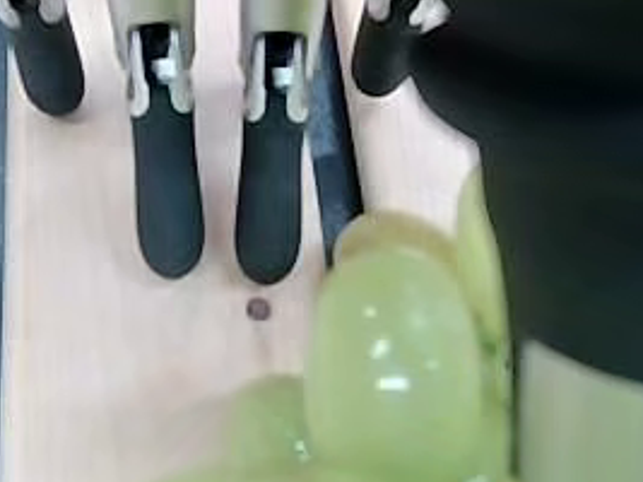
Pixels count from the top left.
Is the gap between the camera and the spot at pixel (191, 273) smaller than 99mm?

no

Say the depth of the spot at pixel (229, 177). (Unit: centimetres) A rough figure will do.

16cm

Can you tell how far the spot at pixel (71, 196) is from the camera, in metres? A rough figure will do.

0.15m

